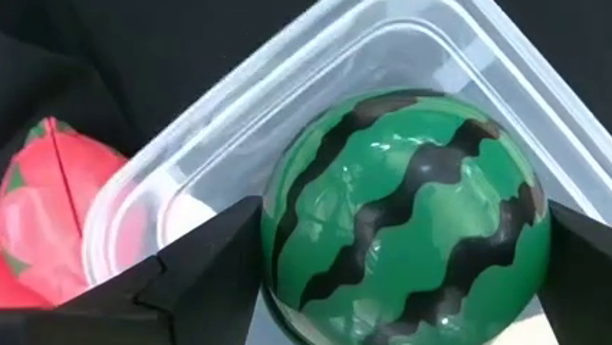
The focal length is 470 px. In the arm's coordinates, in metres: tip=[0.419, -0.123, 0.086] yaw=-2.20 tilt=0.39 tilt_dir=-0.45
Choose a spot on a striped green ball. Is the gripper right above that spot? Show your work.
Striped green ball: pixel (404, 219)
Spot straight below the gripper: (404, 215)
Offset right in the picture ≈ 0.000 m
Offset up in the picture ≈ 0.004 m
Picture right, in the arm's axes = (cos(yaw), sin(yaw)) = (cos(-2.20), sin(-2.20)) = (-0.589, -0.808)
Picture up, in the arm's axes = (-sin(yaw), cos(yaw)) = (0.808, -0.589)
Move = offset right × picture right + offset up × picture up = 0.000 × (-0.589, -0.808) + 0.004 × (0.808, -0.589) = (0.003, -0.002) m
Target = tip + move = (0.419, -0.123) + (0.003, -0.002) = (0.422, -0.125) m
Distance to move = √(0.003² + (-0.002)²) = 0.004 m
Lined up (within 0.02 m)? 0.004 < 0.02, so yes
